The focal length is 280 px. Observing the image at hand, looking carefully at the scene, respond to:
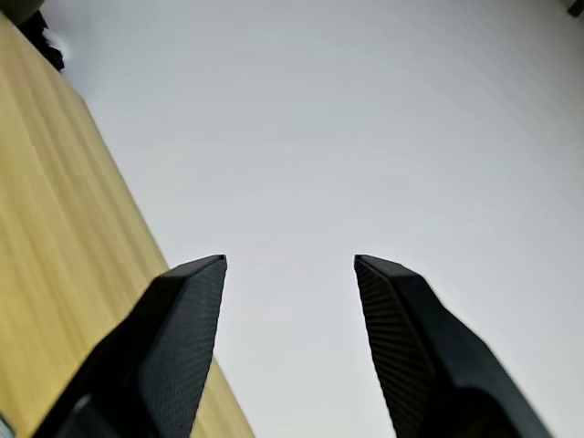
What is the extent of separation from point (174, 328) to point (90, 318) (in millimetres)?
391

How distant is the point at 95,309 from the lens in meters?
0.38

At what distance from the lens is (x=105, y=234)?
0.52 m

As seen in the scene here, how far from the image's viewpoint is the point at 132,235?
24.63 inches

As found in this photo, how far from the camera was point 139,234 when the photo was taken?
0.66 metres

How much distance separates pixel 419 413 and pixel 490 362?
0.060 feet

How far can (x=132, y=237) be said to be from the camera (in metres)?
0.62

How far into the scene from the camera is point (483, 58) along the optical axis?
838 mm

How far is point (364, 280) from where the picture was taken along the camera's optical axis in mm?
90

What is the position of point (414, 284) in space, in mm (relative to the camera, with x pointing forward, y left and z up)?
(69, -30, -12)

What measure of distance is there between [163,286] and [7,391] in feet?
0.93

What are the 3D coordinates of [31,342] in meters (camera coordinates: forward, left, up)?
(0.268, 0.256, -0.105)

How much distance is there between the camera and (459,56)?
2.756ft

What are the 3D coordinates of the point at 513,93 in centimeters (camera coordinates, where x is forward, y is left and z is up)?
(81.5, -65.3, 42.2)

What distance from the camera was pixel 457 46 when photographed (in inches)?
33.27

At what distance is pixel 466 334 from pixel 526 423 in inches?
0.69
